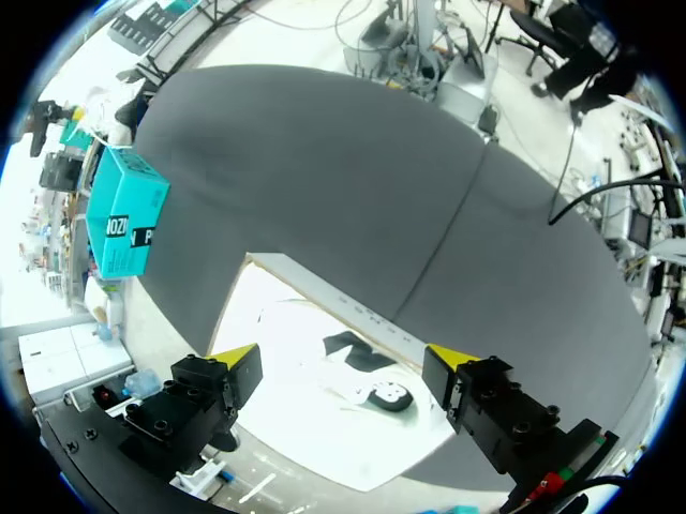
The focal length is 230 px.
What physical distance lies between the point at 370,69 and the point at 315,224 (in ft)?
3.506

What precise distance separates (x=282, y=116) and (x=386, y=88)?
8.31 inches

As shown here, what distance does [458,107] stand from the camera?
2.634ft

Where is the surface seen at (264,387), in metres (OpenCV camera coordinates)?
(-0.116, 0.180, 0.279)

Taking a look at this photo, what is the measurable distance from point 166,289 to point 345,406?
513 millimetres

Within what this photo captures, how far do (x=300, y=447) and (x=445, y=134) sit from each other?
573mm

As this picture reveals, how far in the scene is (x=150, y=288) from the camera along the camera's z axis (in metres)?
0.470

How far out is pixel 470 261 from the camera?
312 mm

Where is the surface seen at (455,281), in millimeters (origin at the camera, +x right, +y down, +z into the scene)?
(170, 28, 317)

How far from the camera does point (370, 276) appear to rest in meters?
0.344

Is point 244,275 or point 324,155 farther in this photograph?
point 324,155

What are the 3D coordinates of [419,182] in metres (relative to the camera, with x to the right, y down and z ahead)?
(0.118, -0.126, 0.325)

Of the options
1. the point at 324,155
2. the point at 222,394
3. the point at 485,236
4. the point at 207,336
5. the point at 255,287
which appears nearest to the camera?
the point at 222,394

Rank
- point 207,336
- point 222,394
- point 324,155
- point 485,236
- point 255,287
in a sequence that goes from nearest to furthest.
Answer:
point 222,394, point 255,287, point 485,236, point 324,155, point 207,336

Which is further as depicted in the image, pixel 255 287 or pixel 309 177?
pixel 309 177

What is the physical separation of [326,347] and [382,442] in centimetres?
16.9

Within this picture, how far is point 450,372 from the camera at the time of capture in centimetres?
7.6

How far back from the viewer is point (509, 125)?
899 mm

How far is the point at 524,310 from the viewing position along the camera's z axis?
0.950ft

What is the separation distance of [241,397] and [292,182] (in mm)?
354

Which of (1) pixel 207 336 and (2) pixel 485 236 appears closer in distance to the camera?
(2) pixel 485 236

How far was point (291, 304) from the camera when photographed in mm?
264

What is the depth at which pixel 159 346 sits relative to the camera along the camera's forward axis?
150.6 cm
